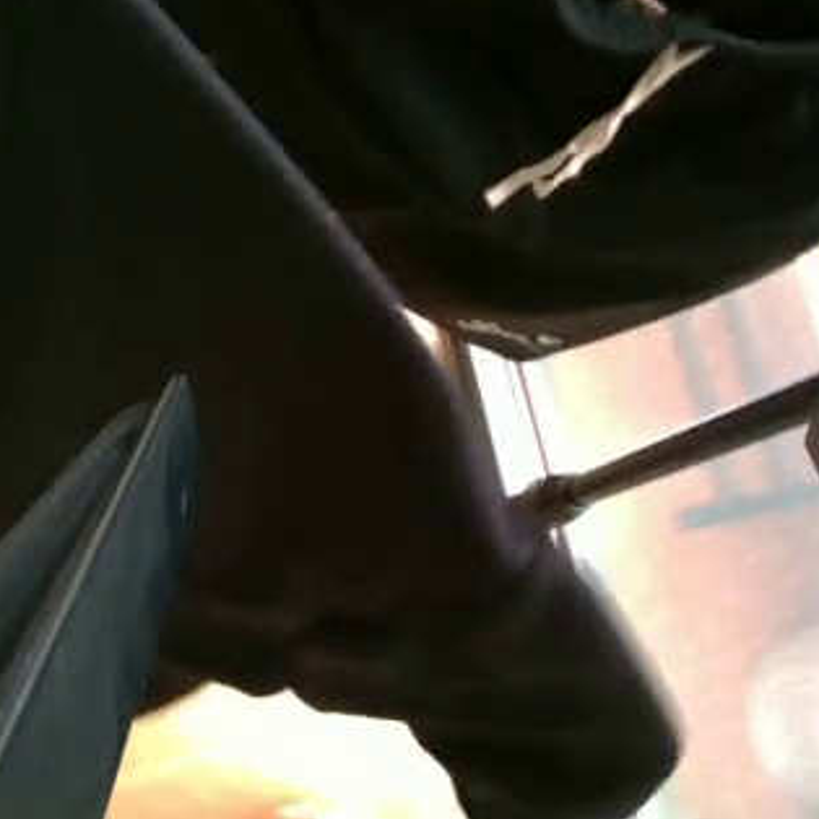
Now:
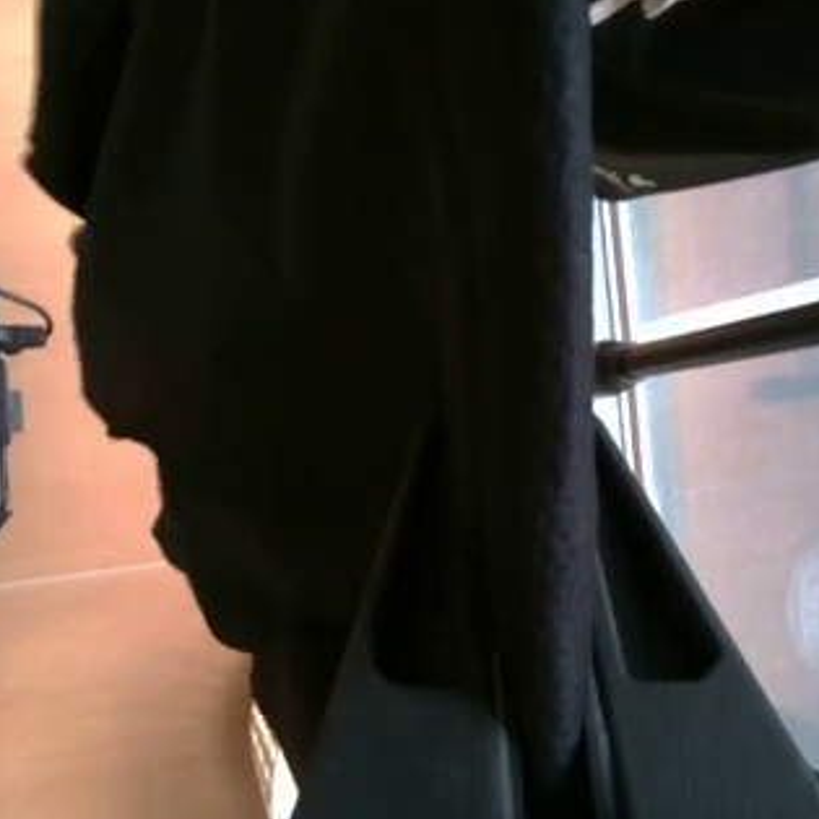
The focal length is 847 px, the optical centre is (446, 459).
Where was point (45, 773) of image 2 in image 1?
out of view
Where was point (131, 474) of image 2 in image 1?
hidden
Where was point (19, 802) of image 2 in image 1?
out of view
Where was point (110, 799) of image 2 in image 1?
out of view
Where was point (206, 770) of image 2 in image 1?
out of view
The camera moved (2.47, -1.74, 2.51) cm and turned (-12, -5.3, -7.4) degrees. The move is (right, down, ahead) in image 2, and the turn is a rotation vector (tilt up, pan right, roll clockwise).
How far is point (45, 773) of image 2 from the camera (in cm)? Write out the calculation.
Match in image 1: out of view, so can't triangulate
Depth by eye: about 113.2 cm
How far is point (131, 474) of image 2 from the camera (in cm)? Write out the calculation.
Match in image 1: hidden, so can't triangulate
Depth by eye: about 115.4 cm
